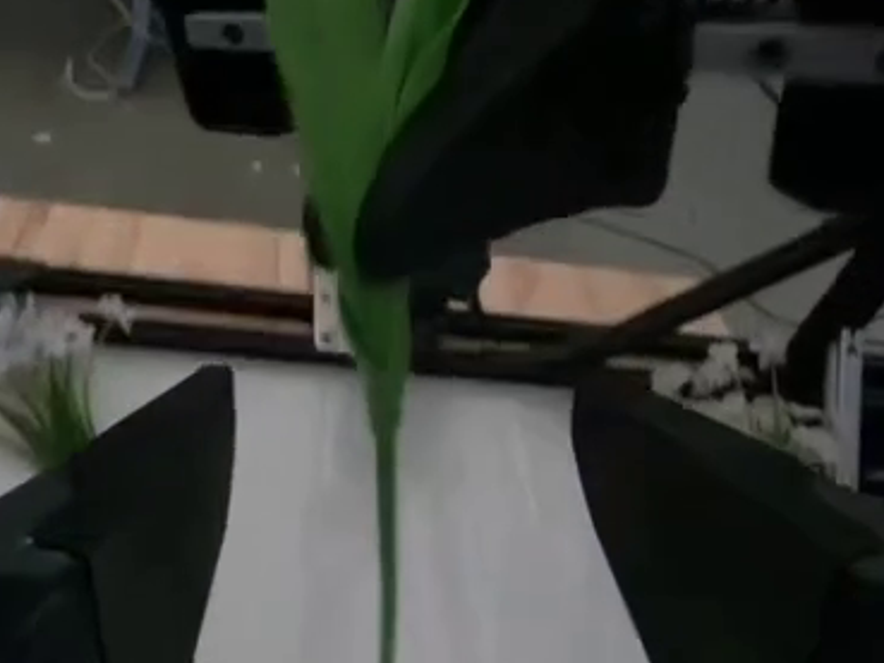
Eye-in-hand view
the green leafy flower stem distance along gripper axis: 1.5cm
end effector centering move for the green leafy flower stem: left 0.7cm / up 4.6cm
